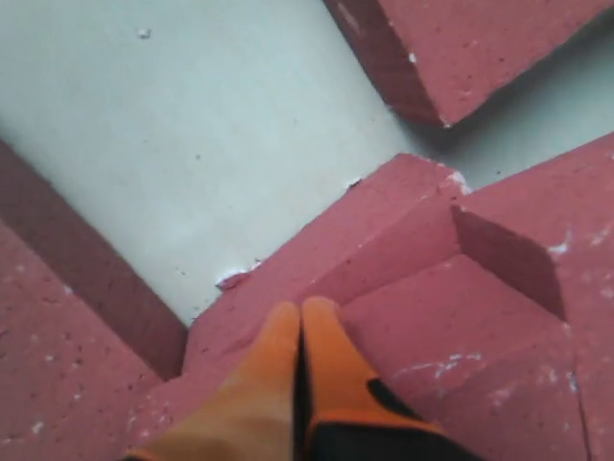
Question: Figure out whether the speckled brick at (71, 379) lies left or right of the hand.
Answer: Left.

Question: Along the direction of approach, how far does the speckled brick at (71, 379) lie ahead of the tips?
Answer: 1.8 centimeters.

